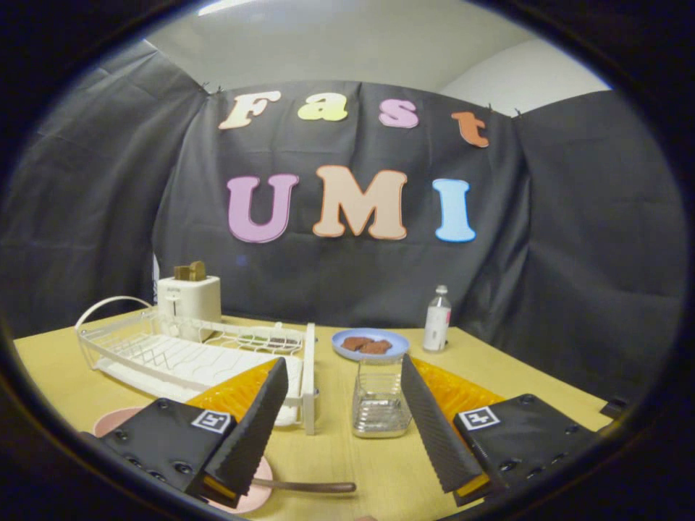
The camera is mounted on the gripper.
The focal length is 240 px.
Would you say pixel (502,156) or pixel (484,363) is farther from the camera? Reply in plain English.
Pixel (502,156), it's more distant.
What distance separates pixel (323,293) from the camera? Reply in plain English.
That's 83.7 cm.
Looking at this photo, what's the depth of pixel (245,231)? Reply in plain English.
Approximately 82.1 cm.
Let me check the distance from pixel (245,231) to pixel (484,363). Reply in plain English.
It's about 89.4 cm.
